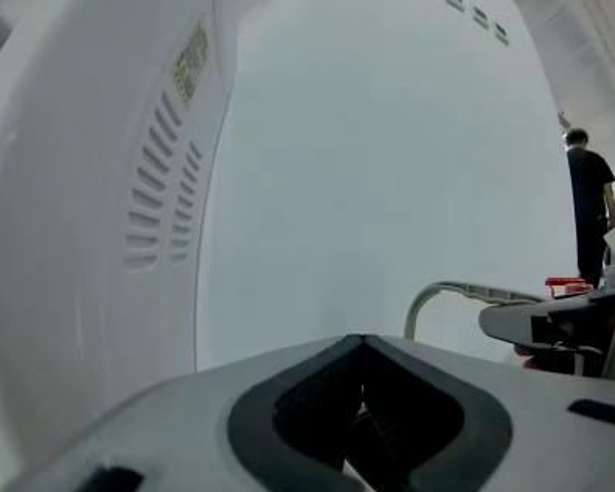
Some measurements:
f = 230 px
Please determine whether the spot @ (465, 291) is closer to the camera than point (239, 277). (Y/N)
Y
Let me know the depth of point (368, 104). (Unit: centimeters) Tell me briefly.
Looks like 37.0 centimeters.
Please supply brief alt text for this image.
Wrist-camera view of a white, vented machine casing
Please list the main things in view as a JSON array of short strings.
["large white panel", "white side panel with vent slots", "yellowish label", "person in dark clothing", "red object", "curved pale tube or cable", "grey and black mechanical part", "dark gripper parts"]
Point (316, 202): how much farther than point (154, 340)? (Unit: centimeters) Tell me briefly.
16.4 centimeters farther.
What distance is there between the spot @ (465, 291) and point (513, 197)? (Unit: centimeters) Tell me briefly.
approx 49.1 centimeters
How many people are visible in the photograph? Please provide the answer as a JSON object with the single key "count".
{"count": 1}
